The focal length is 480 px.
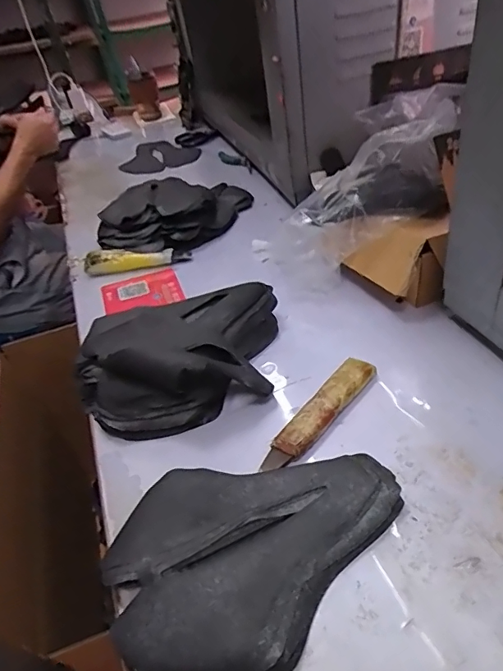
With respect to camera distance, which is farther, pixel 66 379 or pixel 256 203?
pixel 66 379

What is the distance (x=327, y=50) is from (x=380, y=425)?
2.044 feet

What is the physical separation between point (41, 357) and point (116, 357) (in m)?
0.835

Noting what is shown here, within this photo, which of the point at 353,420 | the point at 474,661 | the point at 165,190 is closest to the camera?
the point at 474,661

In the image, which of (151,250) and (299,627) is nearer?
(299,627)

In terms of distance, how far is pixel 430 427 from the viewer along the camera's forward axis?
48.7 centimetres

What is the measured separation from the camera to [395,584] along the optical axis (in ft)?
1.164

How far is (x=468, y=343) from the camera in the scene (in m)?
0.600

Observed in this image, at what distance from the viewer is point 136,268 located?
2.844 ft

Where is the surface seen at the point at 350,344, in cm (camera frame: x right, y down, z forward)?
(13.7, 1.5, 65.8)

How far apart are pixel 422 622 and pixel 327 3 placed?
0.830 meters

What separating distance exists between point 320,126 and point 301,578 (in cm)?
77.2

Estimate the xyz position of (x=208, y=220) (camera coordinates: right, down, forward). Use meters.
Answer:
(-0.072, -0.197, 0.908)

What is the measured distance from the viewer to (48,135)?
53.98 inches

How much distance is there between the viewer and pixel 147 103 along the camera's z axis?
5.233 ft

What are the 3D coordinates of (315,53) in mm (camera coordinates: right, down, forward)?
(104, -429, 818)

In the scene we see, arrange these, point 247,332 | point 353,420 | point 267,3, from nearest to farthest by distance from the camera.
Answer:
1. point 353,420
2. point 247,332
3. point 267,3

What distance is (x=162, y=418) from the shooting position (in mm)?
529

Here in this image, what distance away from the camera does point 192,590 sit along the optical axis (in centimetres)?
36.2

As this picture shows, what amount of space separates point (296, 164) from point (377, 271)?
1.130 ft

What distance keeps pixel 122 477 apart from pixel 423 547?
0.310 metres

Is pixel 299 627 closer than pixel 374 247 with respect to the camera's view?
Yes

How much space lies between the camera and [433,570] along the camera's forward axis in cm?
36.0
